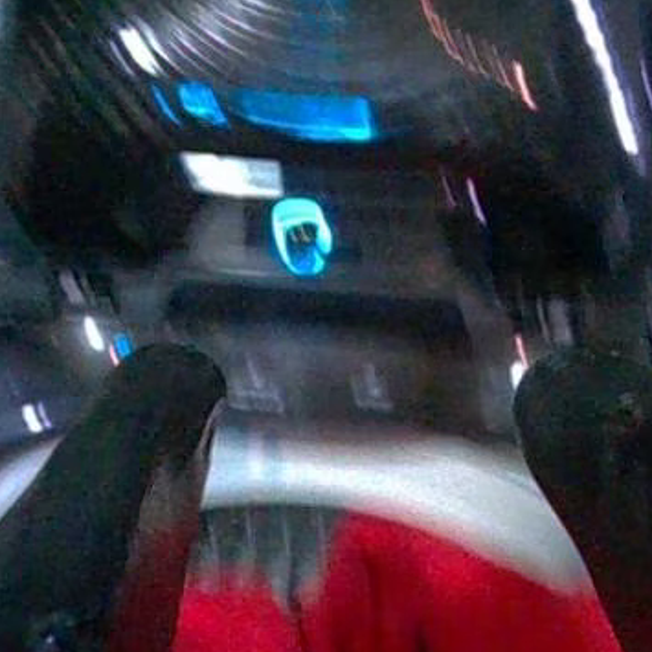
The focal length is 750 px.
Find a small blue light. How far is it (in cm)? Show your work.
Pixel: (195, 94)
Edges: (189, 81), (208, 123)
Size in the image = √((208 − 189)² + (123 − 81)²) = 46 px
Physical size ≈ 2.9 cm
Depth = focal length × physical size ÷ size in the image = 750 × 2.9 ÷ 46 = 47.3 cm
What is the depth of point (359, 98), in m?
0.480
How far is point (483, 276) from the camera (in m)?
0.517
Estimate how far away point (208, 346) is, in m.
0.541
